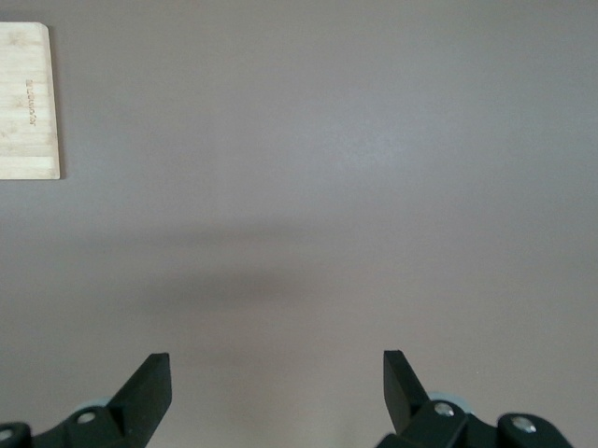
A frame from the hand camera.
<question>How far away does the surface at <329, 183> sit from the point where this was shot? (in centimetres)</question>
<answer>58.9</answer>
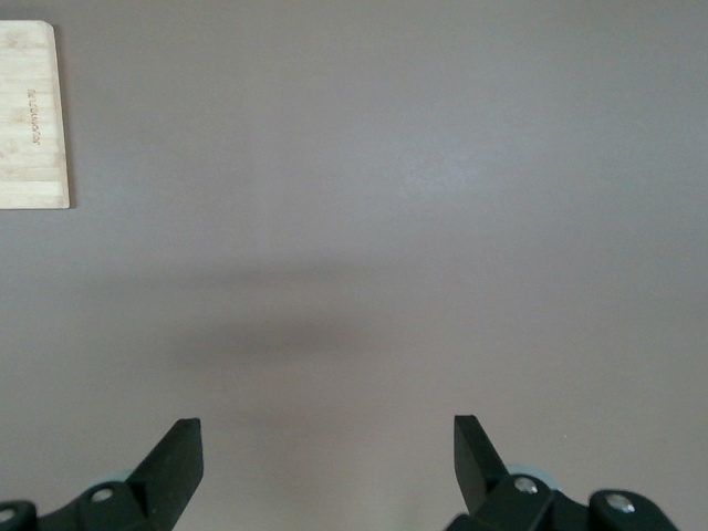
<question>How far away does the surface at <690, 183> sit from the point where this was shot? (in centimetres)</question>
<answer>57.3</answer>
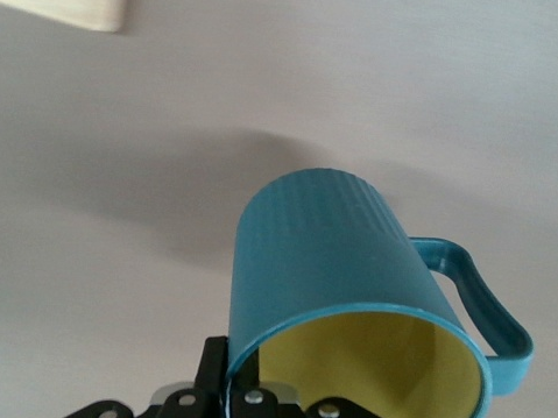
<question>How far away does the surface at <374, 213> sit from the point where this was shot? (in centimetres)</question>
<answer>17.5</answer>
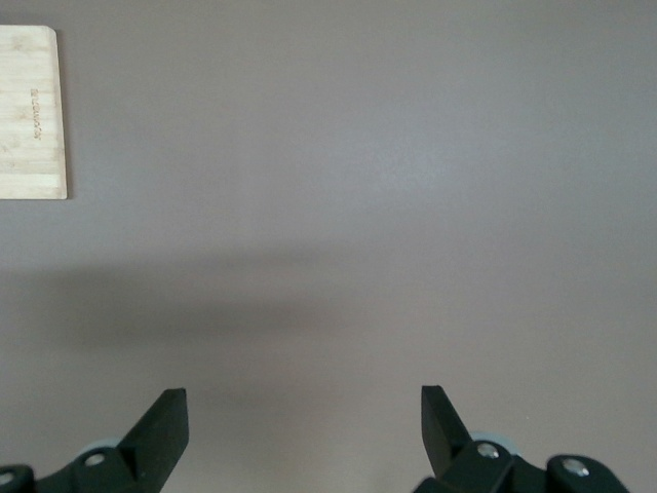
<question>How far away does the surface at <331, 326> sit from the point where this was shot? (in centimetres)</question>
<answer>60.6</answer>
